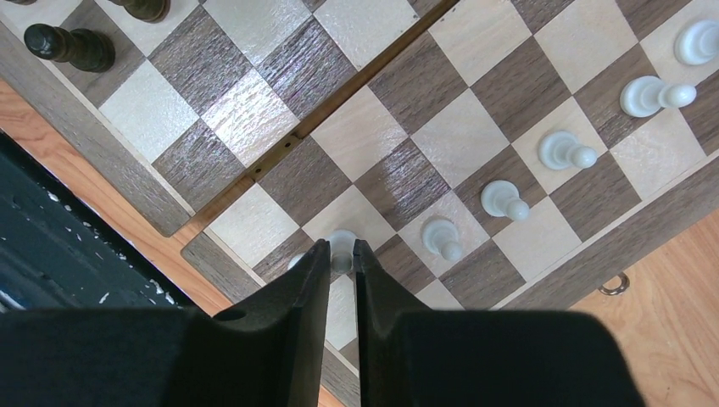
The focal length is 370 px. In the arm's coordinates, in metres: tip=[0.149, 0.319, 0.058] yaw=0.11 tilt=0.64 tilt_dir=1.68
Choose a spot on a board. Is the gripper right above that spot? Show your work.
Board: at (513, 74)
Where the gripper would land: (342, 238)
Error right in the picture ≈ 0.068 m
Error up in the picture ≈ 0.070 m
Picture right, in the arm's axes = (cos(yaw), sin(yaw)) = (cos(0.11), sin(0.11)) = (0.994, 0.110)
Picture up, in the arm's axes = (-sin(yaw), cos(yaw)) = (-0.110, 0.994)
Move = error right · picture right + error up · picture up = 0.068 · (0.994, 0.110) + 0.070 · (-0.110, 0.994) = (0.060, 0.077) m
Target = tip + move = (0.149, 0.319) + (0.060, 0.077) = (0.209, 0.396) m
Length of the move = √(0.060² + 0.077²) = 0.098 m
Lined up (within 0.02 m)? 0.098 ≥ 0.02, so no
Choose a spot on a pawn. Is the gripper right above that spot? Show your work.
Pawn: at (80, 47)
Where the gripper would land: (342, 238)
Error right in the picture ≈ -0.093 m
Error up in the picture ≈ 0.078 m
Picture right, in the arm's axes = (cos(yaw), sin(yaw)) = (cos(0.11), sin(0.11)) = (0.994, 0.110)
Picture up, in the arm's axes = (-sin(yaw), cos(yaw)) = (-0.110, 0.994)
Move = error right · picture right + error up · picture up = -0.093 · (0.994, 0.110) + 0.078 · (-0.110, 0.994) = (-0.101, 0.067) m
Target = tip + move = (0.149, 0.319) + (-0.101, 0.067) = (0.048, 0.386) m
Length of the move = √((-0.101)² + 0.067²) = 0.121 m
Lined up (within 0.02 m)? 0.121 ≥ 0.02, so no
